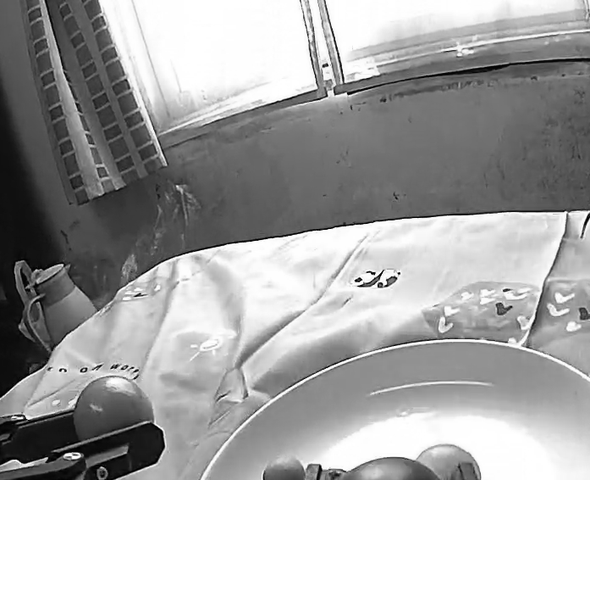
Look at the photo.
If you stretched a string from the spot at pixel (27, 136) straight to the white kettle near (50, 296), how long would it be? Approximately 29.9 inches.
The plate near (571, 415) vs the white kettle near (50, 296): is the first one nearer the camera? Yes.
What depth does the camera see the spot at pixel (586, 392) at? The camera is 10.0 inches from the spot at pixel (586, 392).
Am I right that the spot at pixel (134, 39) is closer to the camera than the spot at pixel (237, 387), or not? No.
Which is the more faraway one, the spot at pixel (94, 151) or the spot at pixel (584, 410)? Probably the spot at pixel (94, 151).
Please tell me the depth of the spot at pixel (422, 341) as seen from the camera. Its depth is about 15.1 inches.
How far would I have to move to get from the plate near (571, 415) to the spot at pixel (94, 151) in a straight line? They're about 47.2 inches apart.
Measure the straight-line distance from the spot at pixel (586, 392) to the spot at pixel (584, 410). Straight line: 0.4 inches.
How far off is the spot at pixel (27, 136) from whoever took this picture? Around 61.8 inches.
